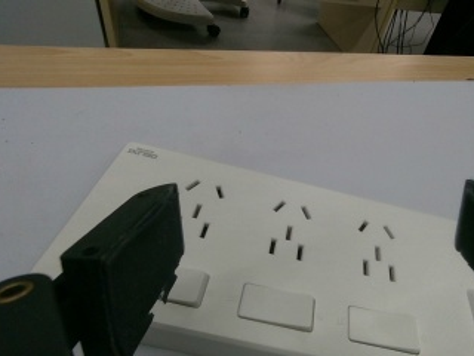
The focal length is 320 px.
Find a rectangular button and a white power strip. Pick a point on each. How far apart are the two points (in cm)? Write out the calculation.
Rectangular button: at (276, 307), depth: about 12.7 cm
White power strip: at (323, 272), depth: about 14.2 cm
Difference across the image: about 2.3 cm
Depth difference = 14.2 - 12.7 = 1.5 cm
Straight-line distance = sqrt(difference across the image^2 + depth difference^2) = sqrt(2.3^2 + 1.5^2) = 2.7 cm
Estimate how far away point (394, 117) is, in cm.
28.8
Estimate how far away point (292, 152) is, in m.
0.230
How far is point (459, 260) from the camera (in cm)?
16.3
